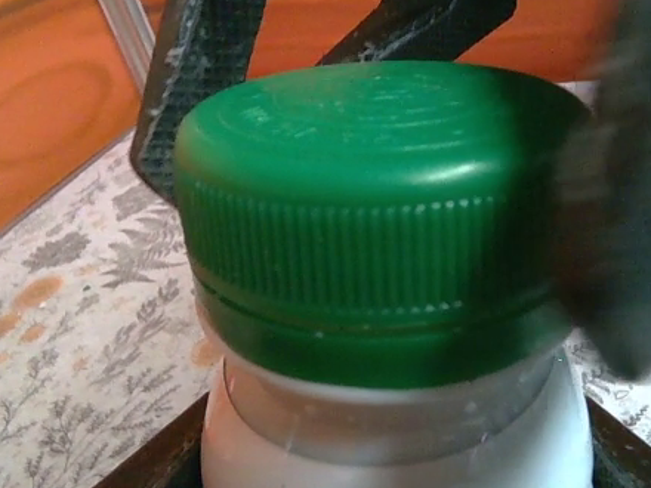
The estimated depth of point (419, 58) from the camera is 9.8 cm.
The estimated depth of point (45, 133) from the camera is 71.5 cm.
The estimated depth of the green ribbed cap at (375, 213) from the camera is 3.9 cm.
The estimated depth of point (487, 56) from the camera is 63.6 cm.
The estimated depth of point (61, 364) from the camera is 42.8 cm.
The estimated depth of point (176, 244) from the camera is 51.6 cm.
